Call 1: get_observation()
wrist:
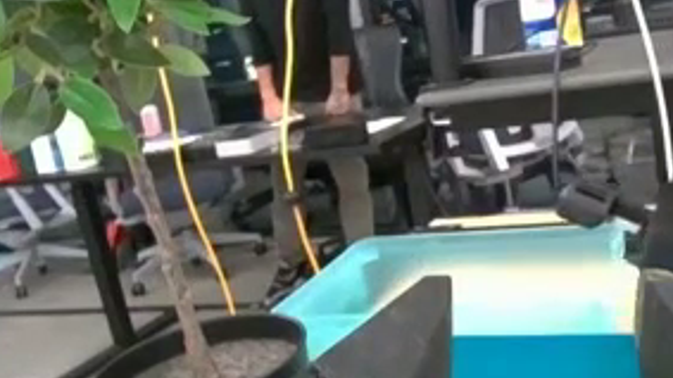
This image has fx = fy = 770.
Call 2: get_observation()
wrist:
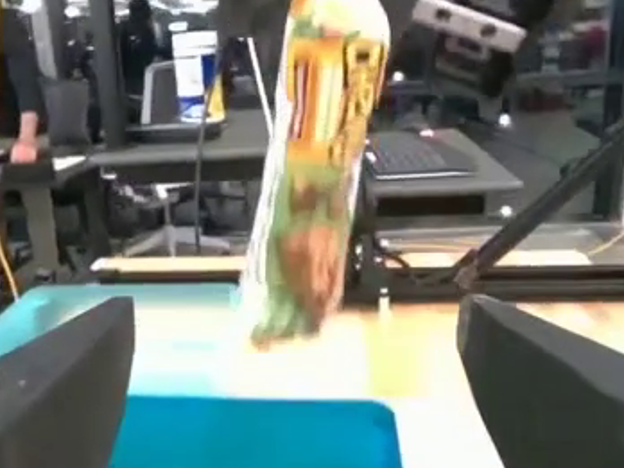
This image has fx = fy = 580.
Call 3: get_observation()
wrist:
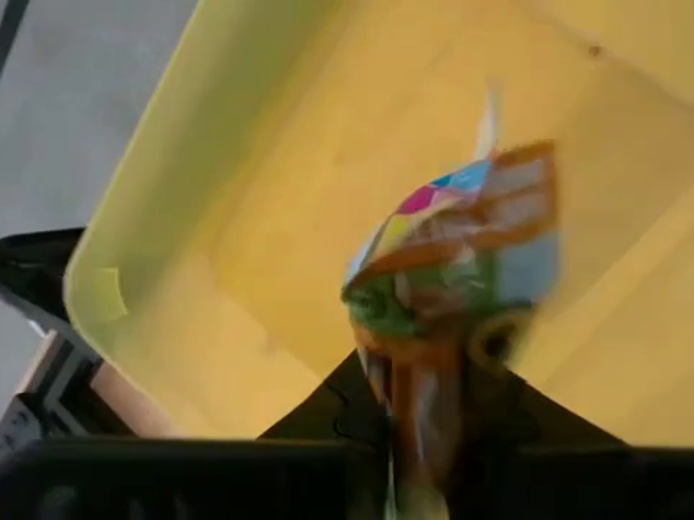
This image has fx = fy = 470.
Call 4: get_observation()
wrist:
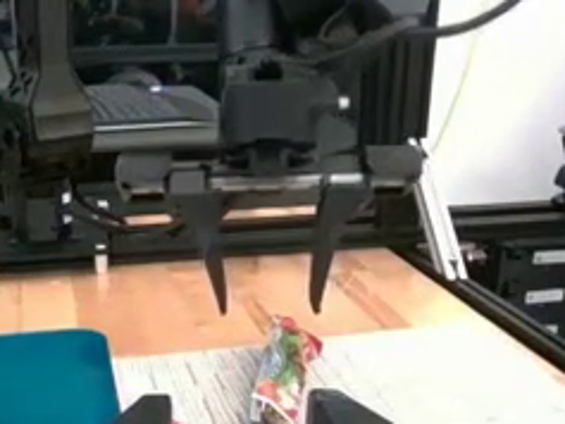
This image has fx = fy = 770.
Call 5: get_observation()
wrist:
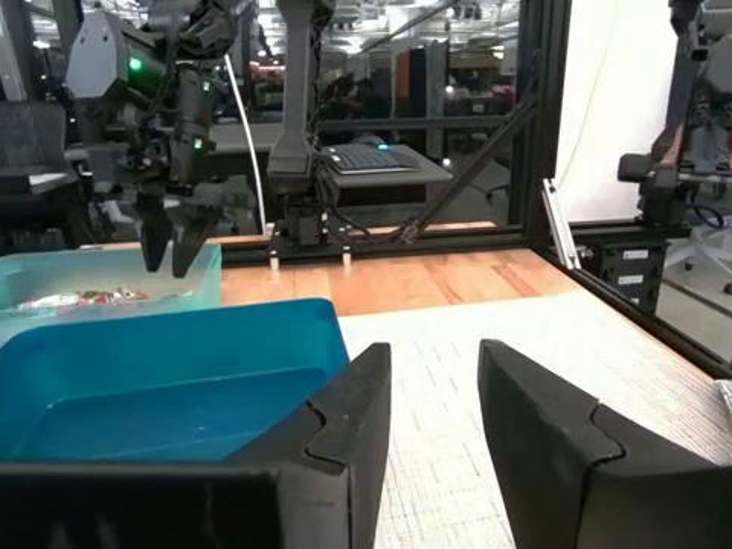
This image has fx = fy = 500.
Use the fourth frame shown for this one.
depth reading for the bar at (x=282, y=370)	53 cm.
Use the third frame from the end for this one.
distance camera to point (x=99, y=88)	126 cm.
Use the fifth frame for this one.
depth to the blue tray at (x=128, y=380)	45 cm.
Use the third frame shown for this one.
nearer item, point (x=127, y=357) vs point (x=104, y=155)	Point (x=127, y=357).
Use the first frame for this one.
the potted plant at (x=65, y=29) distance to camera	35 cm.
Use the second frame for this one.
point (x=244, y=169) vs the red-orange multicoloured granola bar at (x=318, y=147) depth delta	97 cm.
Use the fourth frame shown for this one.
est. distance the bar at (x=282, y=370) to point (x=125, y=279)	28 cm.
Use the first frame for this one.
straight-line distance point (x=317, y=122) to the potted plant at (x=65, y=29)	194 cm.
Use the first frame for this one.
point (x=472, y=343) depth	49 cm.
